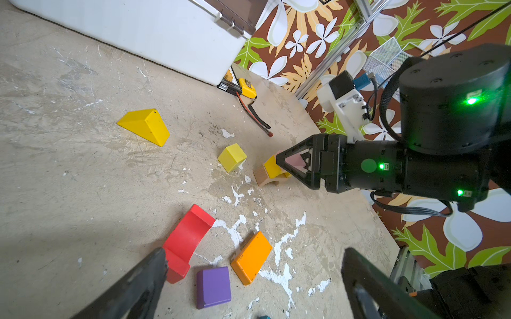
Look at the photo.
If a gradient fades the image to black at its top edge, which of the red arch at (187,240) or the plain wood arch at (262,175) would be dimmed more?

the plain wood arch

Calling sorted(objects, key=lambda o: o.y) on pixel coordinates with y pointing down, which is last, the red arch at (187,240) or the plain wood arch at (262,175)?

the red arch

